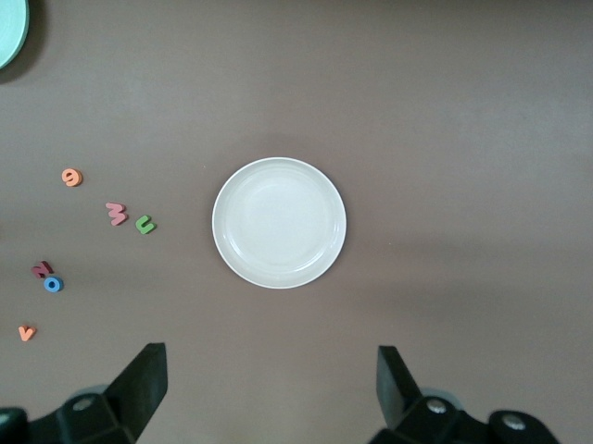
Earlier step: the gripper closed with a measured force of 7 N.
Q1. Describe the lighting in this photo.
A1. The lighting is soft and fairly dim, with faint shadows on the surface.

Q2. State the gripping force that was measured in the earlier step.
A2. The measured gripping force was 7 N.

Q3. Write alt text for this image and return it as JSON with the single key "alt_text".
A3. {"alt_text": "A white plate on a plain grey-brown surface, with small colourful letter-shaped pieces to its left and dark gripper fingers at the bottom edge."}

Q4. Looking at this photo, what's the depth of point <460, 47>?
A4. 505 mm

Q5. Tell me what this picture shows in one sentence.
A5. A view from above shows a round white plate on a grey-brown surface, with several small colourful letter-shaped pieces to the left, part of a turquoise round object in the top left corner and two black gripper fingers at the bottom.

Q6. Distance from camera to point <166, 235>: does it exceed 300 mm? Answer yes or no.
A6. Yes

